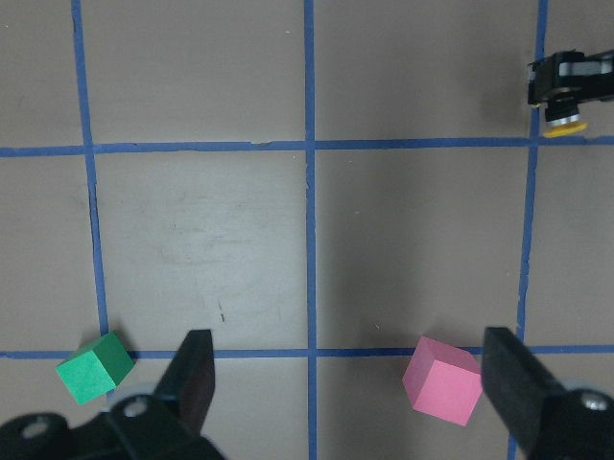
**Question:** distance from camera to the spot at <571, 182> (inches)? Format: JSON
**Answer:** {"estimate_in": 19.0}

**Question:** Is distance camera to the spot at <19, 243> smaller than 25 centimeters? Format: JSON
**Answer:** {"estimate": false}

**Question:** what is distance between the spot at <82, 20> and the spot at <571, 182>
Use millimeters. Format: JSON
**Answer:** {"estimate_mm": 539}

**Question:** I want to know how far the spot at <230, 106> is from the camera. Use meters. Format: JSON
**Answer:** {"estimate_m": 0.469}

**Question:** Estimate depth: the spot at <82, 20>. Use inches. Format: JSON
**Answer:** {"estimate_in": 17.9}

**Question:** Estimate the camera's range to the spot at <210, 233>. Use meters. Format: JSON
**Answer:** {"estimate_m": 0.492}

